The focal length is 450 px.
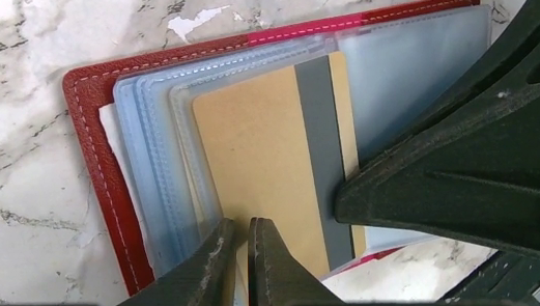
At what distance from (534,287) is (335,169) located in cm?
19.6

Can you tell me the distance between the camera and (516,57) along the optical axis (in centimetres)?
14.0

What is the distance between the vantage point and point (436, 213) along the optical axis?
0.16m

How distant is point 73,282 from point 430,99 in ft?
0.47

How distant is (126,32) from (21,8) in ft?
0.09

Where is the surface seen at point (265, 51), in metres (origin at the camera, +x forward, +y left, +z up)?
(0.148, 0.001, 0.033)

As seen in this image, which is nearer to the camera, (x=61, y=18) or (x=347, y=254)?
(x=61, y=18)

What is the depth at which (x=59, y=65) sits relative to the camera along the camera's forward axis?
0.419 ft

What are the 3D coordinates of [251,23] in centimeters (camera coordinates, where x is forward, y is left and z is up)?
(15.2, 0.6, 4.3)

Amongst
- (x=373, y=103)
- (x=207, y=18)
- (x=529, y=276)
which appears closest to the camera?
(x=207, y=18)

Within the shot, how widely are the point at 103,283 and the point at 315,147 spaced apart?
0.279 ft

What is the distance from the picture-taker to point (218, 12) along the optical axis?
0.15 meters

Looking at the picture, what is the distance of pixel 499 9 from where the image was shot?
0.675ft

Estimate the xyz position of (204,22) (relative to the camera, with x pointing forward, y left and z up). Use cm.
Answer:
(14.5, 2.1, 4.1)

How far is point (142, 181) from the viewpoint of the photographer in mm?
136

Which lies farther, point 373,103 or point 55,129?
point 373,103

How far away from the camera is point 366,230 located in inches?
7.03

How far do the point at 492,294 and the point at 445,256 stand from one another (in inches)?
2.24

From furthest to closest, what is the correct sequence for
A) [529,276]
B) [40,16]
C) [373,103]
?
[529,276] → [373,103] → [40,16]

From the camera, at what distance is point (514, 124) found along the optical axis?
13.8 centimetres

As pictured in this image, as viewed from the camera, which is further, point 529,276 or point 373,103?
point 529,276

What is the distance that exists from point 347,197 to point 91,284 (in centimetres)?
9.2

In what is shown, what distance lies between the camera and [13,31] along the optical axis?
121 mm
